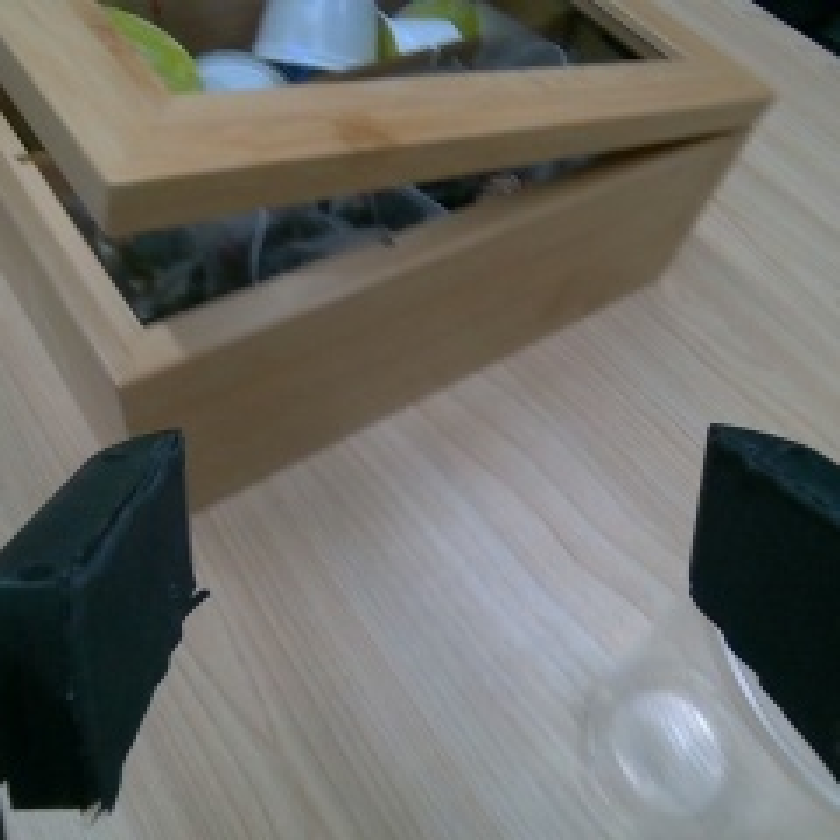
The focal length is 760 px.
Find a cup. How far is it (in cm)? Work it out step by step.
Position in the image: (320, 43)
Edge pixels: (260, 35), (376, 35)
Size in the image = 376 - 260 = 116 px
Actual size ~ 4.1 cm
Depth = focal length * actual size / size in the image = 760 * 4.1 / 116 = 26.9 cm
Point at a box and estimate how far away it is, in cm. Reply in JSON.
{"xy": [299, 358], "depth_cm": 19.9}
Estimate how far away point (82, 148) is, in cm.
14.5
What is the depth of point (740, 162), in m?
0.374
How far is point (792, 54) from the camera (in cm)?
44.5
